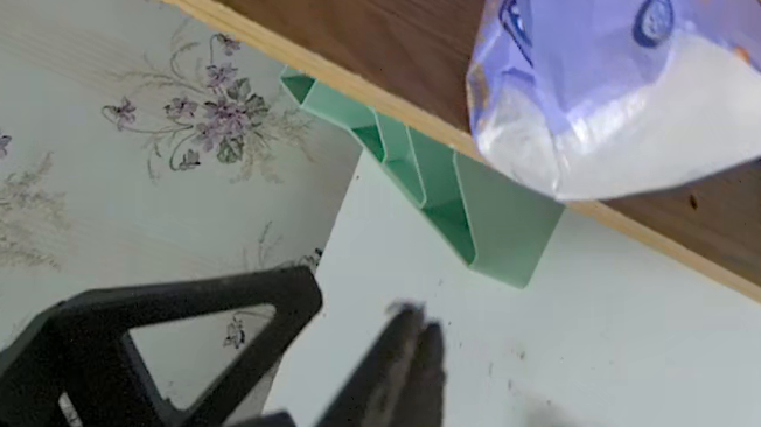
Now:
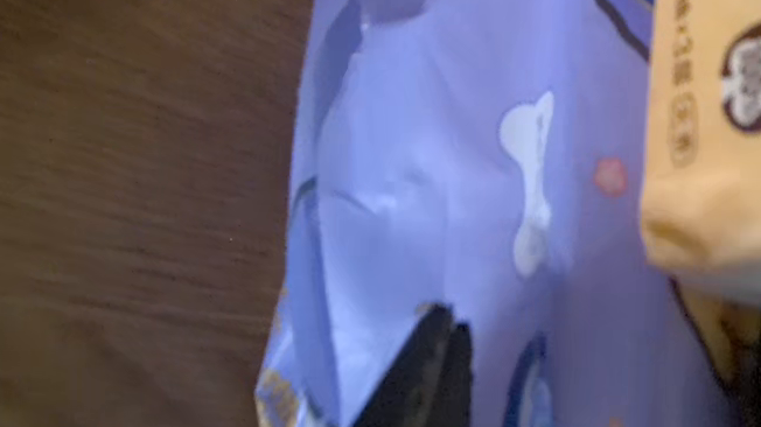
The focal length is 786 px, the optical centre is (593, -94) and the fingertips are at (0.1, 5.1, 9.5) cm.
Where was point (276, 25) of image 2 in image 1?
out of view
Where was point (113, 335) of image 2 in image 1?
[392, 27]
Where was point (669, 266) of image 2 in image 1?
out of view
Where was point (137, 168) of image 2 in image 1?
out of view
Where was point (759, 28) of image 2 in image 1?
out of view
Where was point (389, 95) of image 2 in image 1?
out of view
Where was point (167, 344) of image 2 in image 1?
[417, 41]
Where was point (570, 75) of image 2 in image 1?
out of view
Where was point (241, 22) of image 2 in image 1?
out of view
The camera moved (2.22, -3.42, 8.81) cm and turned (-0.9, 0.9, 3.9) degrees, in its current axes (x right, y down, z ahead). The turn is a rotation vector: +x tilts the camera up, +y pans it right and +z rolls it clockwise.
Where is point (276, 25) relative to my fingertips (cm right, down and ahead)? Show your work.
Match in image 1: out of view, so can't triangulate
Depth ~ 17.1 cm
Right of the camera ~ -6.9 cm
Down from the camera ~ 2.4 cm
From the fingertips = (right, down, depth) - fingertips = (-6.9, 2.4, 17.1) - (0.1, 5.1, 9.5) = (-7.0, -2.7, 7.6) cm
Is that point where the fingertips would close? no
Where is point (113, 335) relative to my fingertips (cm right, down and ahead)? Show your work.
Match in image 1: (392, 27)
Lens distortion: small
Without the rotation = (392, 27) rotated by (0.9, -0.9, -3.9) degrees = (388, 29)
Disparity in y = 29 - 335 = -306 px
Pixels from centre = 29 - (-94) = 123 px
Depth = (focal length * move down - pixels from centre * move ahead) / disparity = (786 * (-3.42) - 123 * 8.81) / (-306) = (-2688.12 - 1083.63) / (-306) = -3771.75 / (-306) = 12.3 cm
Right of the camera ~ -7.5 cm
Down from the camera ~ 6.3 cm
From the fingertips = (right, down, depth) - fingertips = (-7.5, 6.3, 12.3) - (0.1, 5.1, 9.5) = (-7.6, 1.2, 2.8) cm
Is that point where the fingertips would close? no
